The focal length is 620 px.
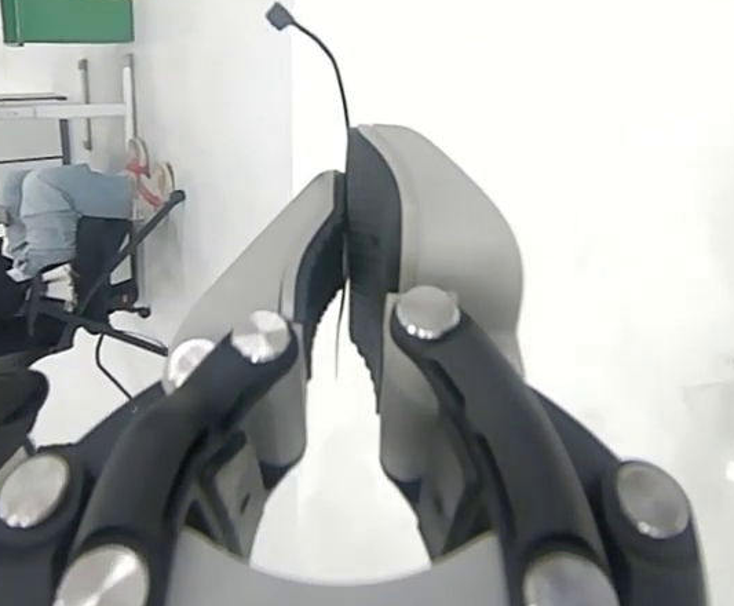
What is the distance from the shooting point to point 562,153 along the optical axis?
315mm

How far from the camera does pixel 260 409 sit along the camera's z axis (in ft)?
0.285

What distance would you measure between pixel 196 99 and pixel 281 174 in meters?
0.574

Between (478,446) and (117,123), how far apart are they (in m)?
2.929

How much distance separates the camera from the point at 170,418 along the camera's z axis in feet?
0.266

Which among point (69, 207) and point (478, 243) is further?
point (69, 207)

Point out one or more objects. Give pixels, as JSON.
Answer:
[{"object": "thin black plastic zip tie", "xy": [329, 62]}]

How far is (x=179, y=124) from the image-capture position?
85.07 inches

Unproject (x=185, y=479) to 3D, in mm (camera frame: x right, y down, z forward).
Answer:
(-22, 19, 77)

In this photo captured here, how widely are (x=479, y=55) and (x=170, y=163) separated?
2161mm

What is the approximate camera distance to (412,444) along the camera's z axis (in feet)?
0.313

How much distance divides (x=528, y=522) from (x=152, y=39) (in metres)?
2.536

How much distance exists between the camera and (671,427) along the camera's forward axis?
31.4 cm

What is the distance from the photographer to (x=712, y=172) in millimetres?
264

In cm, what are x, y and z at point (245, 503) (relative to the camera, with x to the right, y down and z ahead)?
(-1.7, 2.6, 9.1)

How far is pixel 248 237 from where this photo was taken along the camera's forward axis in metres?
1.955

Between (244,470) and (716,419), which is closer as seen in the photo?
(244,470)

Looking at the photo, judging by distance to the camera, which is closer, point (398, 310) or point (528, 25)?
point (398, 310)
